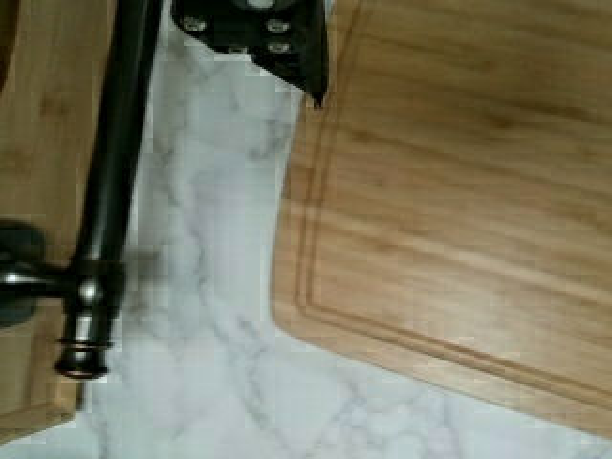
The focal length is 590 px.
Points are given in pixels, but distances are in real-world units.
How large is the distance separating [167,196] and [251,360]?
11.5 centimetres

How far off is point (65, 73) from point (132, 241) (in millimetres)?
107

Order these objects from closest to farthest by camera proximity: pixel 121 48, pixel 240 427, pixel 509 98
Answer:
pixel 121 48 < pixel 509 98 < pixel 240 427

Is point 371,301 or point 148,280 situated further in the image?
point 148,280

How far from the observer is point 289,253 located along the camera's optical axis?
341mm

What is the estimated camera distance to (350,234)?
1.098 ft

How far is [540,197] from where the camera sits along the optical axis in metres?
0.314

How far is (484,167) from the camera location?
32.2 cm

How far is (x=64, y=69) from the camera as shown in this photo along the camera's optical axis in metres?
0.326

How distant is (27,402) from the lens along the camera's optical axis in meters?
0.330

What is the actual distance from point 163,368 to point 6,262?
12.2 cm

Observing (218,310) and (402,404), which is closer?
(402,404)

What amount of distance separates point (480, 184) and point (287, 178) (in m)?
0.110

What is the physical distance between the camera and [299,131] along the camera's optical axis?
346 millimetres

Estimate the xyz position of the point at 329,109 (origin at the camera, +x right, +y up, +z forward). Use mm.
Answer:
(14, 70, 343)

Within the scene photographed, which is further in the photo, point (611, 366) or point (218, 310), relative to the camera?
point (218, 310)

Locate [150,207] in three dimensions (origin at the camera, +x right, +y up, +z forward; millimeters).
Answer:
(-97, 14, 380)

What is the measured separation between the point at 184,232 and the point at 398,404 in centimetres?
16.6

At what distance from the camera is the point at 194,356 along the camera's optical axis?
36.7 centimetres

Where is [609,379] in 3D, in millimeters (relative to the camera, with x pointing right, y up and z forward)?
(159, -79, 301)

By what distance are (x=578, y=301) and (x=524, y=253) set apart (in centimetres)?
3.7

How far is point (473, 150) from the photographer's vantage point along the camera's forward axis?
32.4 centimetres

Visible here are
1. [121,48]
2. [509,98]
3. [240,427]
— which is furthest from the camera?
[240,427]
